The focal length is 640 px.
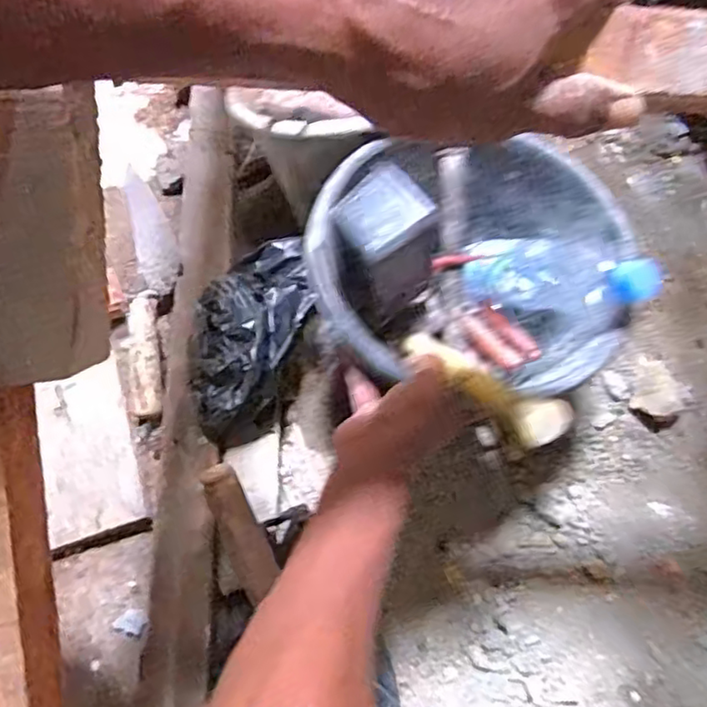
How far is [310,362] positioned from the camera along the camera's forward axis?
0.711 m

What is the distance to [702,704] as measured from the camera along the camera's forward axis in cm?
59.8

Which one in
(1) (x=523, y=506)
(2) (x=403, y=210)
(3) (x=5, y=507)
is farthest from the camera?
(1) (x=523, y=506)

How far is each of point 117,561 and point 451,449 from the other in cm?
35.4

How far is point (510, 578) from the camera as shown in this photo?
632 mm

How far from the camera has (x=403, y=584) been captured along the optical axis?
24.59 inches

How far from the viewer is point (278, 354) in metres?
0.615

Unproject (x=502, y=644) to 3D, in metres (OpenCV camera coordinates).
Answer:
(0.140, 0.274, 0.606)

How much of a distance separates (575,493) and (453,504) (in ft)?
0.422

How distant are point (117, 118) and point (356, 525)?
68.4 cm

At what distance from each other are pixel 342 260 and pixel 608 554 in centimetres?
40.0

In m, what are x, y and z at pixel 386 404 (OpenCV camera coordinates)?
(0.023, 0.036, 0.456)

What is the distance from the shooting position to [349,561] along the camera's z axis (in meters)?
0.379

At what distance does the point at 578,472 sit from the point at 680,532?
0.386 ft

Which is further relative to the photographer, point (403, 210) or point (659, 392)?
point (659, 392)

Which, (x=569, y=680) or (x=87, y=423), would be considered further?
(x=87, y=423)

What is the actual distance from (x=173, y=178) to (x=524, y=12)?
2.089ft

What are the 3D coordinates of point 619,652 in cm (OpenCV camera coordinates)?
(25.5, 28.7, 61.8)

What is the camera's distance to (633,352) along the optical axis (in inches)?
28.73

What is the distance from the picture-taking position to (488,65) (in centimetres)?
22.5

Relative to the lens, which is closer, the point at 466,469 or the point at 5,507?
the point at 5,507

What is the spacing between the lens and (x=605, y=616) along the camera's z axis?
0.625 meters

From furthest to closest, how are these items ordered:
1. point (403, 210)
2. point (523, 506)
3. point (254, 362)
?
point (523, 506)
point (254, 362)
point (403, 210)
